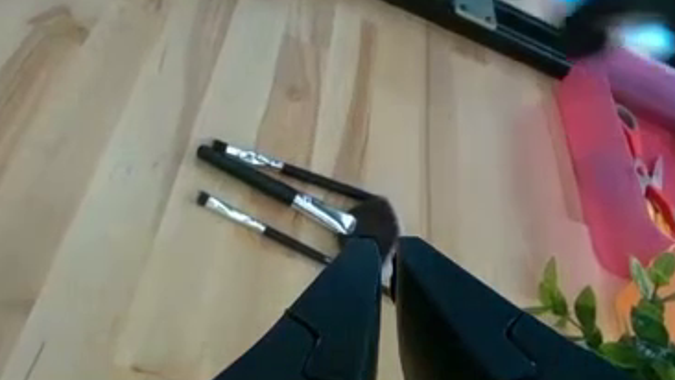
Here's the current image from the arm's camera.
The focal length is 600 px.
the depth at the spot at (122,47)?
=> 16.9 in.
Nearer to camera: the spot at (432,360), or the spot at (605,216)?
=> The spot at (432,360).
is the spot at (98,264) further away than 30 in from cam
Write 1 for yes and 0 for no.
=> 0
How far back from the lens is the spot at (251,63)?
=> 18.7 in.
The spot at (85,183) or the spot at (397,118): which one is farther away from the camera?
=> The spot at (397,118).
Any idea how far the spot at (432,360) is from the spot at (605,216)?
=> 19.6 in.
